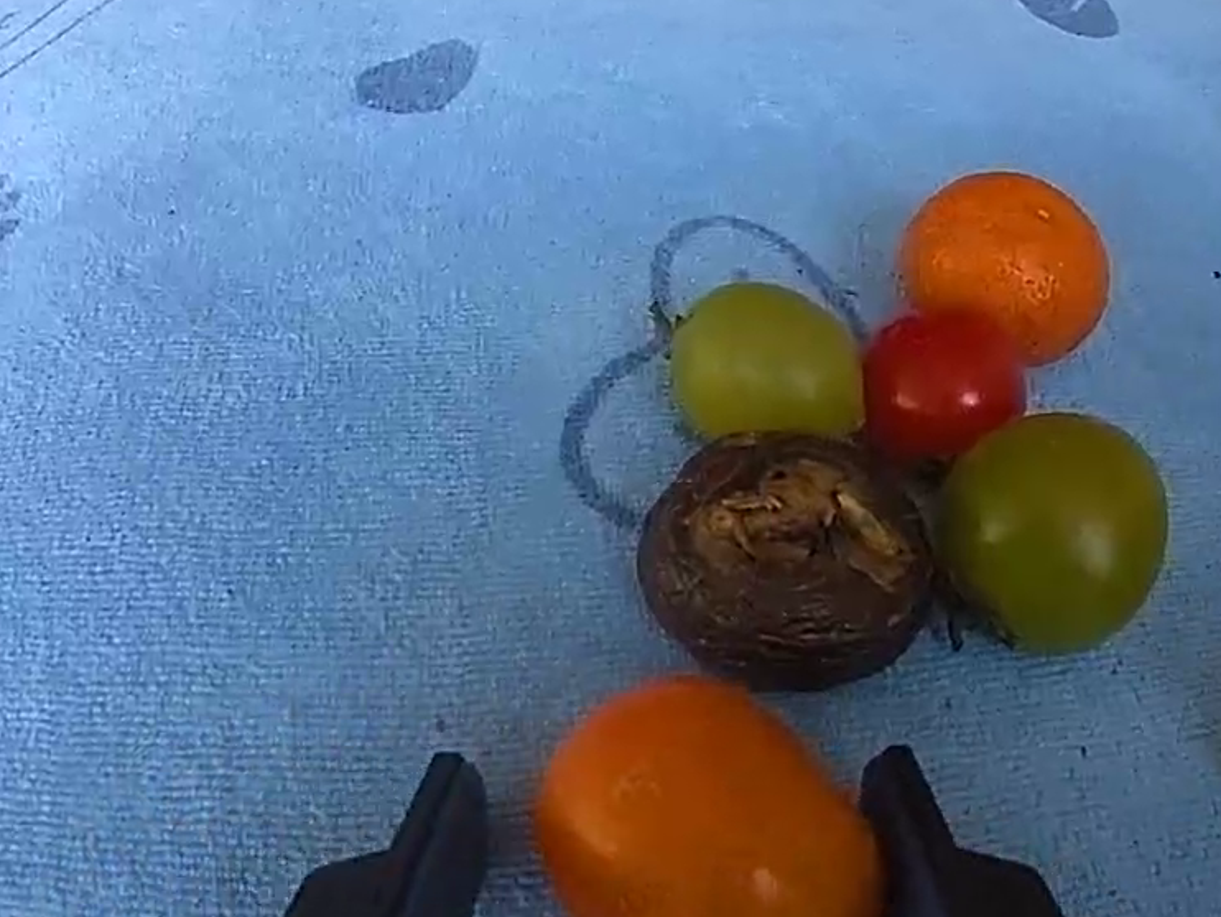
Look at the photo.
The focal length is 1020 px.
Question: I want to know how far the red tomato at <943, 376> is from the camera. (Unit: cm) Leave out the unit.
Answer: 15.4

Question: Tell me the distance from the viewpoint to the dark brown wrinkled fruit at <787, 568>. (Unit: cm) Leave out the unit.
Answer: 13.0

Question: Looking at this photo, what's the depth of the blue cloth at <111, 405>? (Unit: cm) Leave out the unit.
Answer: 16.1

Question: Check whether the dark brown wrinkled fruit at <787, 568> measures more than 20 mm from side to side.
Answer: yes

